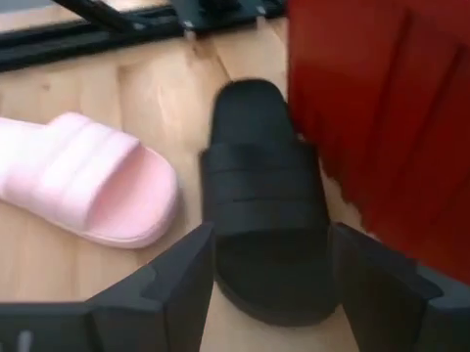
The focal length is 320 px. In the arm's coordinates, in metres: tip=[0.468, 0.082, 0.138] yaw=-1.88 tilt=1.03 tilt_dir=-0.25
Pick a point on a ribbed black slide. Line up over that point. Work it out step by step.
Ribbed black slide: pixel (263, 186)
Spot straight below the gripper: (281, 332)
Offset right in the image ≈ -0.007 m
Offset up in the image ≈ 0.092 m
Image right, in the arm's axes = (cos(yaw), sin(yaw)) = (cos(-1.88), sin(-1.88)) = (-0.304, -0.953)
Image up, in the arm's axes = (-sin(yaw), cos(yaw)) = (0.953, -0.304)
Move = offset right × image right + offset up × image up = -0.007 × (-0.304, -0.953) + 0.092 × (0.953, -0.304) = (0.090, -0.021) m
New position = tip + move = (0.468, 0.082) + (0.090, -0.021) = (0.558, 0.061) m
Distance to move = √(0.090² + (-0.021)²) = 0.092 m
Already lined up (within 0.02 m)? 0.092 ≥ 0.02, so no
